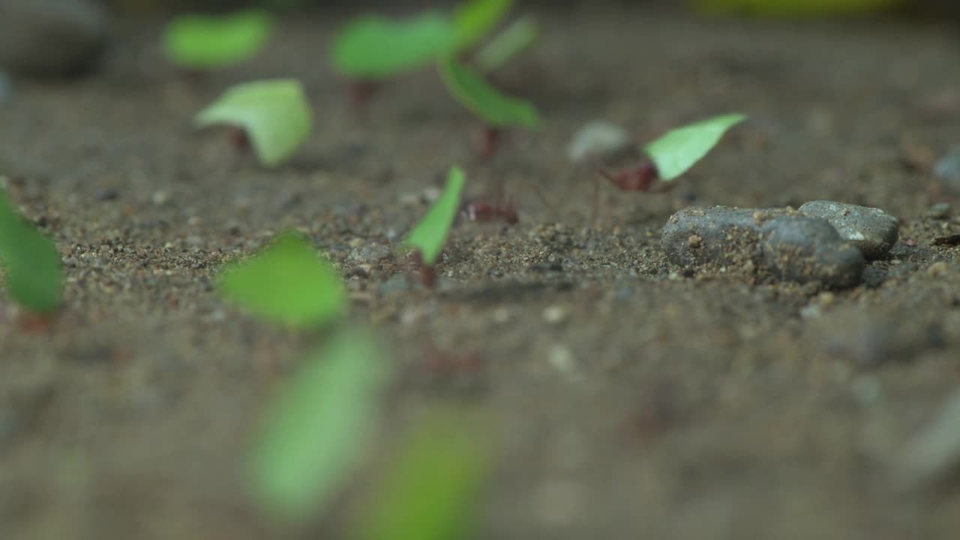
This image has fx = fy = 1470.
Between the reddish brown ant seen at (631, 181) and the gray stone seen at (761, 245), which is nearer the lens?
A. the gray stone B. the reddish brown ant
A

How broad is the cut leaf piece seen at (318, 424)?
0.8 centimetres.

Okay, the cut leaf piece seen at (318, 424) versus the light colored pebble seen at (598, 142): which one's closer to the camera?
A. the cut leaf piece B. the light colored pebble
A

